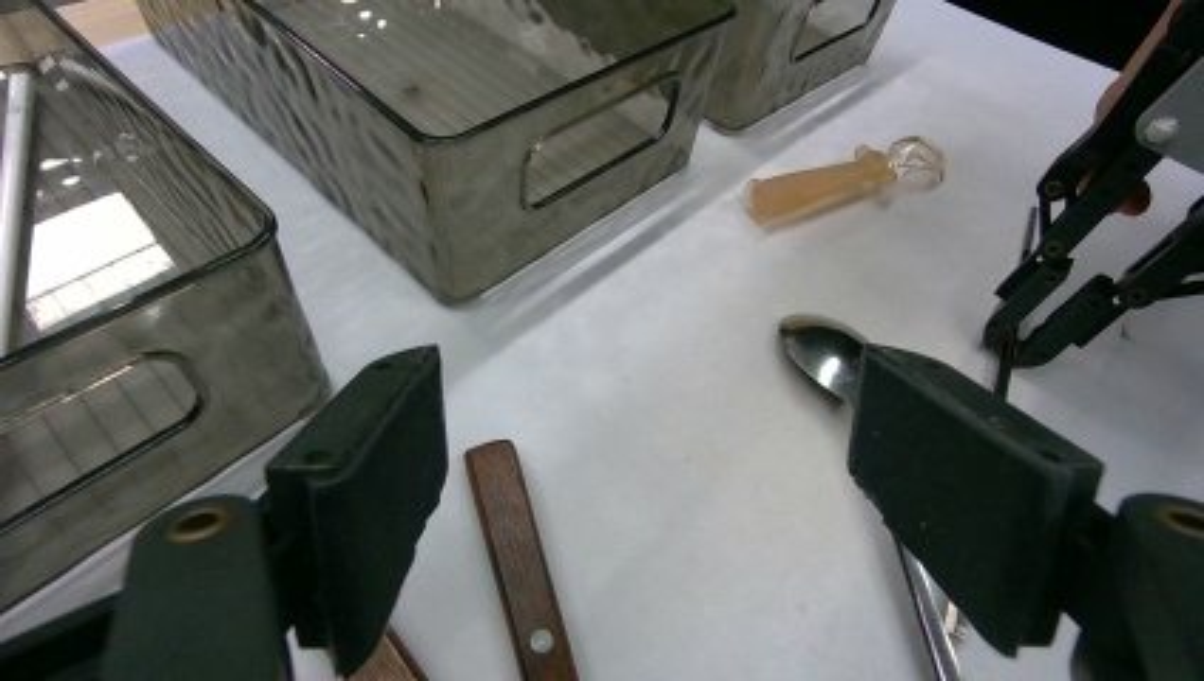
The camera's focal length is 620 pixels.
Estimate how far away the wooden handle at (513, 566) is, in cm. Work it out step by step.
Actual size ≈ 1.4 cm
Edge pixels: (495, 571), (545, 558)
Size in pixels = √((545 - 495)² + (571 - 558)²) = 52 px
Distance = focal length × actual size / size in pixels = 620 × 1.4 / 52 = 16.7 cm
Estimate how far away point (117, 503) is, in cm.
16.1
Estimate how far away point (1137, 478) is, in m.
0.223
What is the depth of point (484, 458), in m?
0.189
